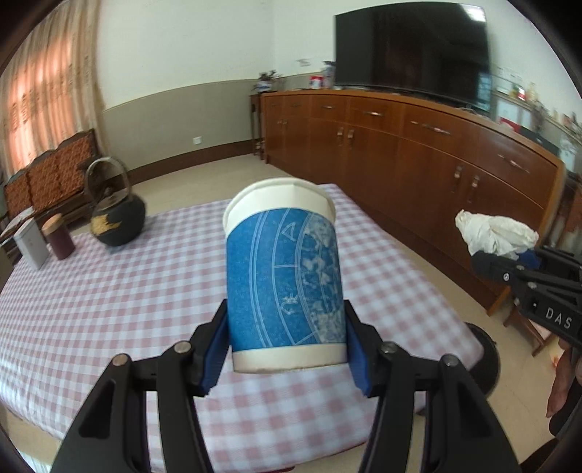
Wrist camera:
Ranking the spot at pixel (113, 303) and the spot at pixel (284, 243) by distance from the camera, which comes out farther? Answer in JSON.
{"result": "spot at pixel (113, 303)"}
How far off is the spot at pixel (413, 361) from whoever took this picture? Report lengths in m. Answer in JSON.
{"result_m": 0.069}
When you look at this picture and think about how far things are from the camera, which would you say is nearer, the spot at pixel (216, 152) or the spot at pixel (125, 111)? Answer in JSON.
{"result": "spot at pixel (125, 111)"}
distance camera the spot at pixel (140, 364)
Report lengths in m. Answer in JSON.
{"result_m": 0.067}
